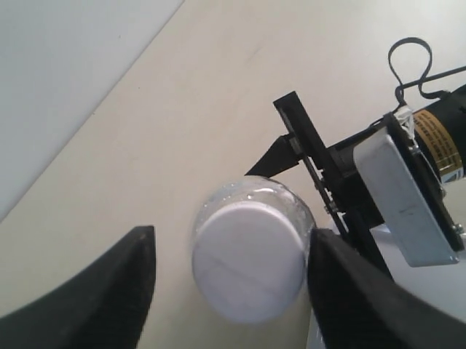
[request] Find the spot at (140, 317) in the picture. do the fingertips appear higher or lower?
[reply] higher
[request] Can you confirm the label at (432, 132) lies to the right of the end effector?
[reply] yes
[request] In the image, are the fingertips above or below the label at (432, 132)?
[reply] below
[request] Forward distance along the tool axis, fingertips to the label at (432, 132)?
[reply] 12 cm
